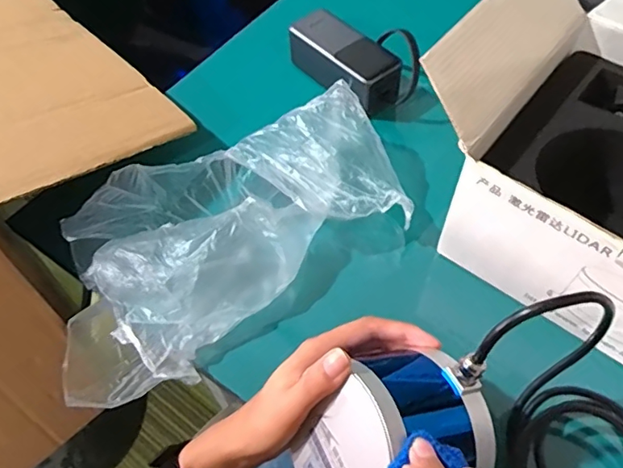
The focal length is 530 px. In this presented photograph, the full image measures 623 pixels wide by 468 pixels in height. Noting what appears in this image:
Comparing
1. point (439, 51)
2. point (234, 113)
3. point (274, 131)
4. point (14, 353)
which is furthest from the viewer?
point (234, 113)

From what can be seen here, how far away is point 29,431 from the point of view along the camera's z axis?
1.411 ft

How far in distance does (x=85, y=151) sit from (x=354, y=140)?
0.231 meters

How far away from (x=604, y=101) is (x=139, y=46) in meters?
1.124

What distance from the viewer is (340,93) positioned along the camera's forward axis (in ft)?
1.571

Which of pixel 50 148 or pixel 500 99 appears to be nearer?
pixel 500 99

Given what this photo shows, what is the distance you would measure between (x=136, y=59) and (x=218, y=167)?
94.8 centimetres

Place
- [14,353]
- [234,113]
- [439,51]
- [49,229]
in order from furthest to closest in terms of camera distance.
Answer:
[234,113] > [49,229] > [14,353] > [439,51]

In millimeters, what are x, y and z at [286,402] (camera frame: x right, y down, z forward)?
(-15, 100, 314)

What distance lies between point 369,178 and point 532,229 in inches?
5.60

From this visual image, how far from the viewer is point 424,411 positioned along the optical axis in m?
0.313

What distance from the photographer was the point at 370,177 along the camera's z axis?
459 millimetres

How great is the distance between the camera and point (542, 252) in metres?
0.384

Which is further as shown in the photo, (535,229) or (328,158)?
(328,158)

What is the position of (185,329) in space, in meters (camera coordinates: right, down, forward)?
(-0.099, 0.075, 0.415)

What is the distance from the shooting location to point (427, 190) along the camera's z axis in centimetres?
51.0

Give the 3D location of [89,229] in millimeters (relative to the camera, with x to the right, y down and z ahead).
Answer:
(-179, -4, 425)

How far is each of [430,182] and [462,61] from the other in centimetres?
15.5

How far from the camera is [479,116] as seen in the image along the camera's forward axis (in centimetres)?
37.5

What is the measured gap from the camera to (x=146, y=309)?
0.407 metres

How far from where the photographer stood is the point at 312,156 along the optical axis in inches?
18.25

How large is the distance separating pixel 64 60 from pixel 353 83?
11.72 inches
